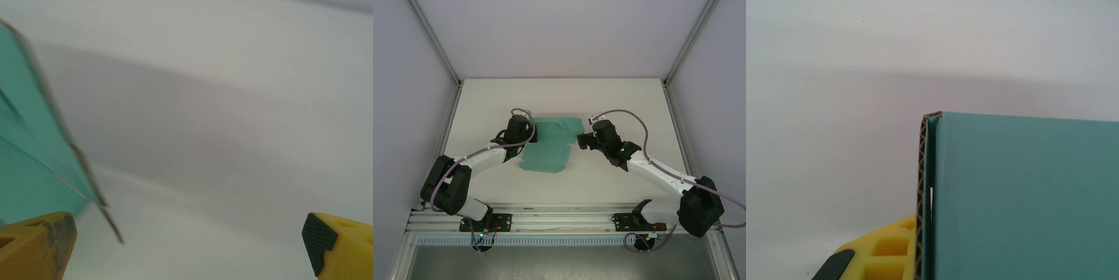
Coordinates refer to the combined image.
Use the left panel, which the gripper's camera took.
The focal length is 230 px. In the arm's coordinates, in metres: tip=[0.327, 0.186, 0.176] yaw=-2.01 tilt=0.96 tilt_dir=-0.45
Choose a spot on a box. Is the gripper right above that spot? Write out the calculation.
Box: pixel (29, 163)
Spot straight below the gripper: (187, 249)
Offset right in the picture ≈ -0.183 m
Offset up in the picture ≈ 0.089 m
Picture right, in the arm's axes = (cos(yaw), sin(yaw)) = (cos(-2.01), sin(-2.01)) = (-0.425, -0.905)
Picture up, in the arm's axes = (-sin(yaw), cos(yaw)) = (0.905, -0.425)
Move = offset right × picture right + offset up × picture up = -0.183 × (-0.425, -0.905) + 0.089 × (0.905, -0.425) = (0.158, 0.128) m
Target = tip + move = (0.327, 0.186) + (0.158, 0.128) = (0.485, 0.314) m
Distance to move = √(0.158² + 0.128²) = 0.203 m
Lined up (within 0.02 m)? 0.203 ≥ 0.02, so no
